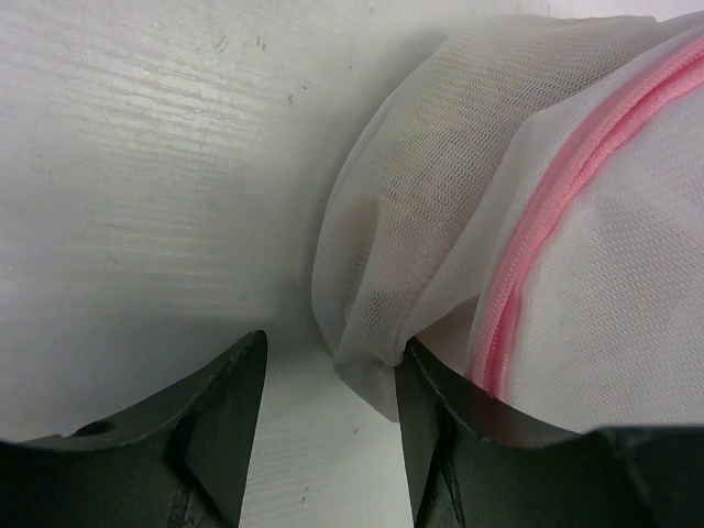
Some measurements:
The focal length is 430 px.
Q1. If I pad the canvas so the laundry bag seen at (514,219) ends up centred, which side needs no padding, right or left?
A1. left

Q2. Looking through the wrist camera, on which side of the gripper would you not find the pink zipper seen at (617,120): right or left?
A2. left

